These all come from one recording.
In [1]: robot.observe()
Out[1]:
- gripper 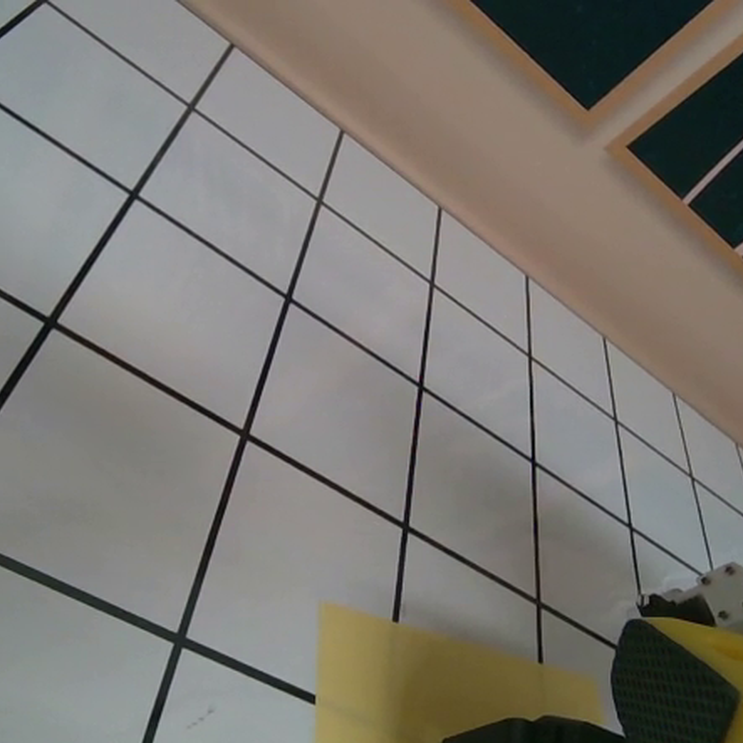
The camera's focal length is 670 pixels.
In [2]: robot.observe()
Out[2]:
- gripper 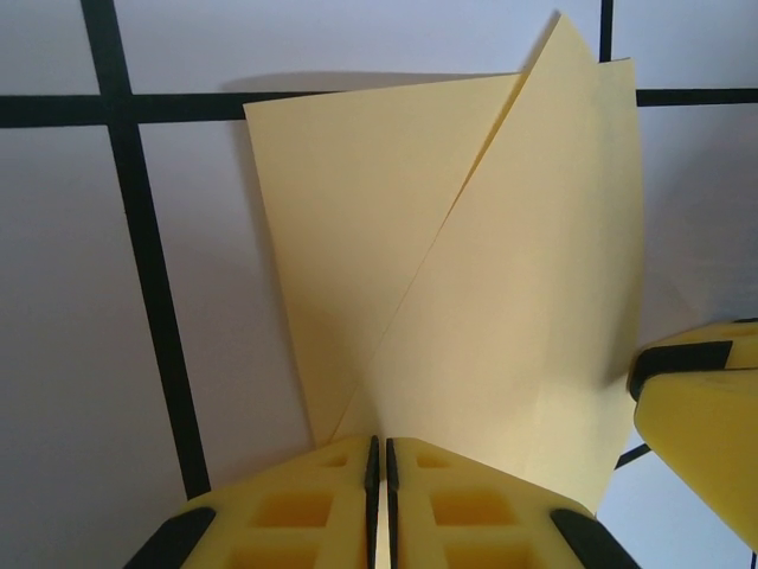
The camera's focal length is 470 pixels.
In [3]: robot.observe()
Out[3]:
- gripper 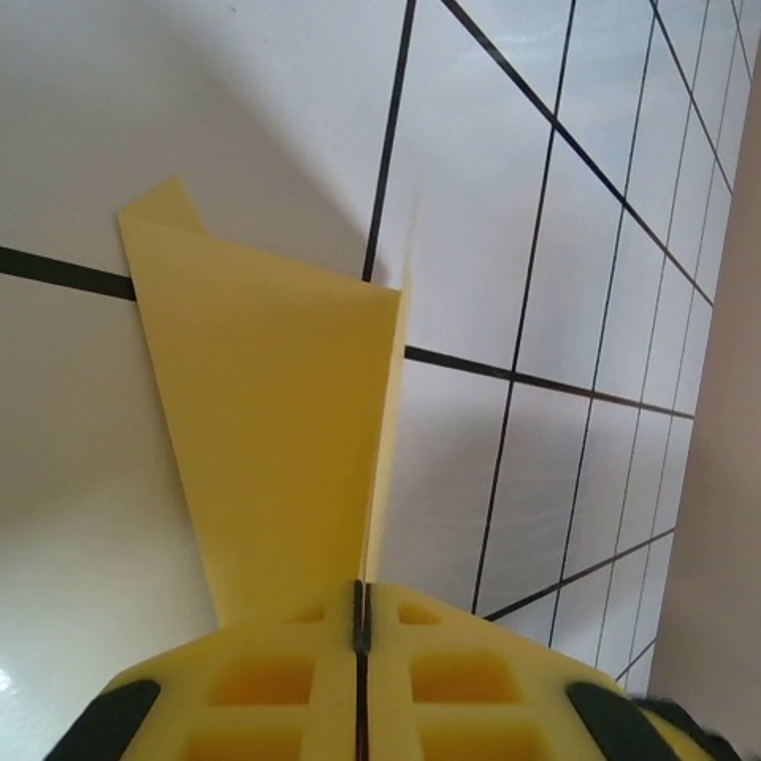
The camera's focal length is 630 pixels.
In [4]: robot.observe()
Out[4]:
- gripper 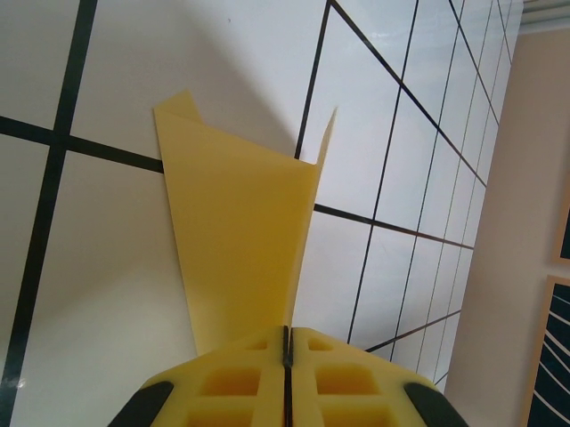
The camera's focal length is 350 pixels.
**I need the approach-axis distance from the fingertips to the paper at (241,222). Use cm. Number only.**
5.9

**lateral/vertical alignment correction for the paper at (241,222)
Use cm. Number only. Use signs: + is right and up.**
-1.9, +0.5

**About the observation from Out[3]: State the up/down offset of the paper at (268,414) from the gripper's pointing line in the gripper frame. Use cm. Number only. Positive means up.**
+0.4

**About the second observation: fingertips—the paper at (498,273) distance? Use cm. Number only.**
4.6

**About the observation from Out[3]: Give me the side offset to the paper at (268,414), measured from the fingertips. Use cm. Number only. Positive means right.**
-2.1

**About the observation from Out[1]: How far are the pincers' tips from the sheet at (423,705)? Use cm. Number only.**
23.3

